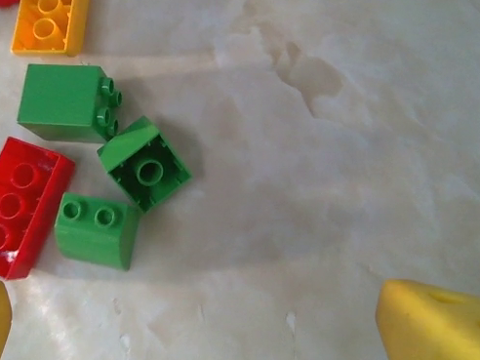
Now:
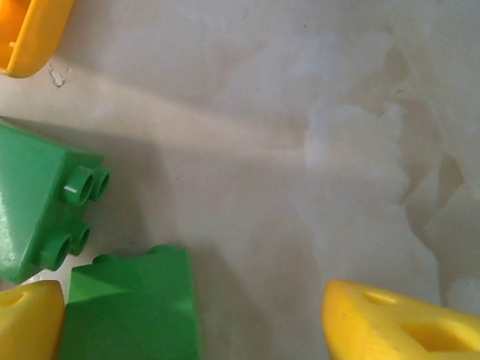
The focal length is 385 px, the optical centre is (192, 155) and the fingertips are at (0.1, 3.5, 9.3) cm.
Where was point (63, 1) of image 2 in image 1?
[82, 20]
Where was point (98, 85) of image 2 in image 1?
[105, 60]
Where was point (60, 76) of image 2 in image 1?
[86, 61]
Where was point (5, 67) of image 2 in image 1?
[63, 49]
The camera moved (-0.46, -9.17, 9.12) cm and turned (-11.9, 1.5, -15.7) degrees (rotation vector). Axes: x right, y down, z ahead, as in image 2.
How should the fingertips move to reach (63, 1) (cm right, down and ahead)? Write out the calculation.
Match in image 1: (82, 20)
Lens distortion: small
With the camera's turn undone = (82, 20) rotated by (11.9, -1.5, 15.7) degrees = (116, -109)
Disparity in y = -109 - 1 = -110 px
Pixels from centre = -109 - 155 = -264 px
Depth = (focal length · move down - pixels from centre · move ahead) / disparity = (385 · (-9.17) - (-264) · 9.12) / (-110) = (-3530.45 - (-2407.68)) / (-110) = -1122.77 / (-110) = 10.2 cm
Right of the camera = (x - centre x) · depth / focal length = (63 - 192) · 10.2 / 385 = -3.4 cm
Down from the camera = (y - centre y) · depth / focal length = (1 - 155) · 10.2 / 385 = -4.1 cm
From the fingertips = (right, down, depth) - fingertips = (-3.4, -4.1, 10.2) - (0.1, 3.5, 9.3) = (-3.5, -7.6, 0.9) cm
Would closing now pinch that exact spot? no
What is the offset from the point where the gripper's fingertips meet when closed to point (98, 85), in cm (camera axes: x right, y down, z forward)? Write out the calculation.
Match in image 1: (105, 60)
Lens distortion: small
With the camera's turn undone = (105, 60) rotated by (11.9, -1.5, 15.7) degrees = (130, -55)
Disparity in y = -55 - 85 = -140 px
Pixels from centre = -55 - 155 = -210 px
Depth = (focal length · move down - pixels from centre · move ahead) / disparity = (385 · (-9.17) - (-210) · 9.12) / (-140) = (-3530.45 - (-1915.2)) / (-140) = -1615.25 / (-140) = 11.5 cm
Right of the camera = (x - centre x) · depth / focal length = (98 - 192) · 11.5 / 385 = -2.8 cm
Down from the camera = (y - centre y) · depth / focal length = (85 - 155) · 11.5 / 385 = -2.1 cm
From the fingertips = (right, down, depth) - fingertips = (-2.8, -2.1, 11.5) - (0.1, 3.5, 9.3) = (-2.9, -5.6, 2.2) cm
Would closing now pinch that exact spot? no
